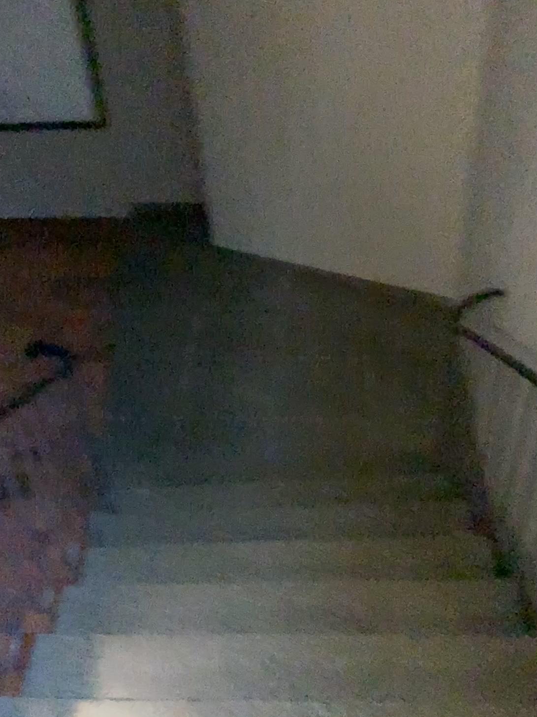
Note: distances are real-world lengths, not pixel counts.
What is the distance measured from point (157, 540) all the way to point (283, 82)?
10.2 feet

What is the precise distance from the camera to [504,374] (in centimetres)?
408

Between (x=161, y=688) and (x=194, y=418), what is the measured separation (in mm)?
2492

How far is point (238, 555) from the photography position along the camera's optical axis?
317 cm

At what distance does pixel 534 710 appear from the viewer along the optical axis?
216 centimetres

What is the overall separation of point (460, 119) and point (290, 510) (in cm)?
250

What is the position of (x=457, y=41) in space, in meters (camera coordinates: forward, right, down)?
(4.34, 1.03, -1.72)

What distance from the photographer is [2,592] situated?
3986 mm

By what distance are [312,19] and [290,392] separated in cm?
220

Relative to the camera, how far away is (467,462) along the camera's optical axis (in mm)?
4320

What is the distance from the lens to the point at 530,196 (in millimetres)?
3700

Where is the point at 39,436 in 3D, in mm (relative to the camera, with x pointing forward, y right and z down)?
(4952, -1444, 495)

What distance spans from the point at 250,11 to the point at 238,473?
286 centimetres

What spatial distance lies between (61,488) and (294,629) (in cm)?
225

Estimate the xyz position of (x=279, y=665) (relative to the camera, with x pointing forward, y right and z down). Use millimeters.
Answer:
(2364, 34, 938)

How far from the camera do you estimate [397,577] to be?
2.94m

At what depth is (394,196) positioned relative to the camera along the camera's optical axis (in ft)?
16.5

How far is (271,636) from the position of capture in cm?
253
